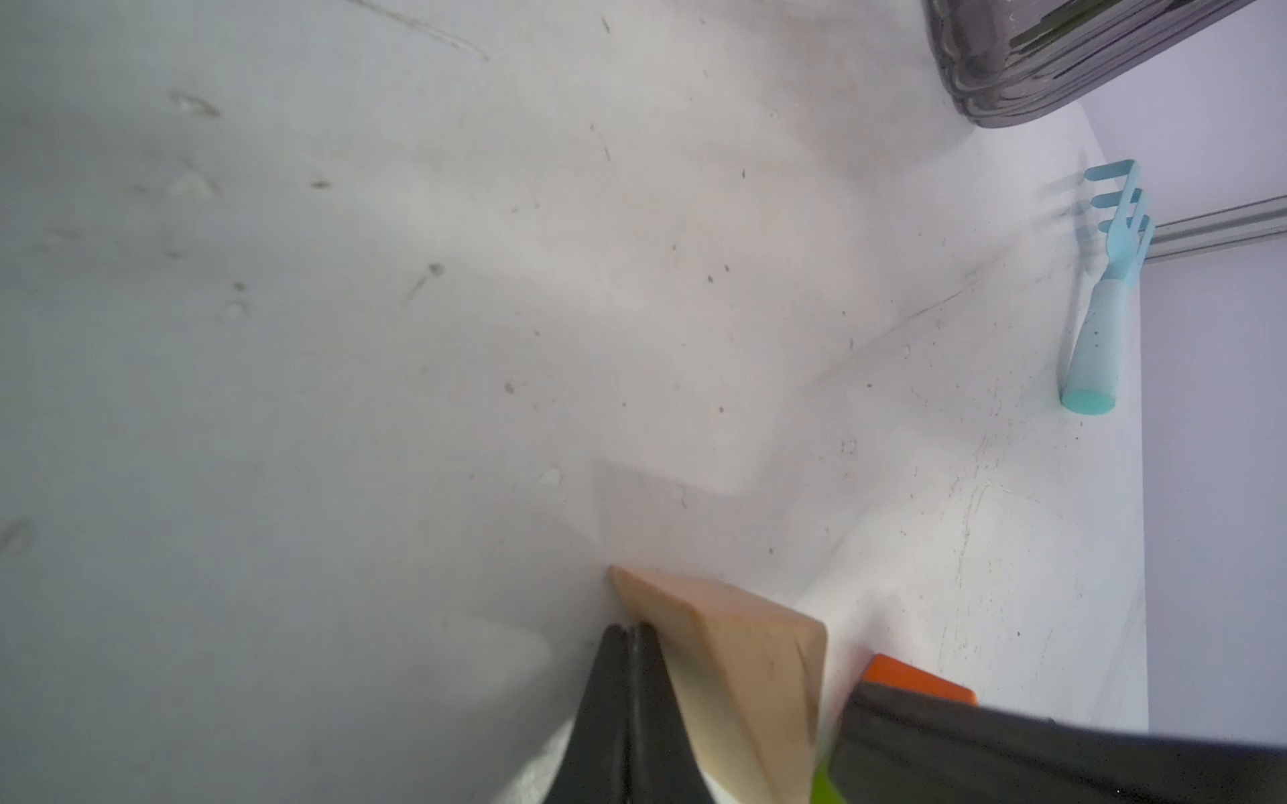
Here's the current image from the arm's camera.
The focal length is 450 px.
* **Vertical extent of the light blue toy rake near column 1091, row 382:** 2.7 cm
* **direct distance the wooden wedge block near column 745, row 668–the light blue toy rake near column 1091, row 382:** 35.6 cm
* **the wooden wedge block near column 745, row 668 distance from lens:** 8.2 cm
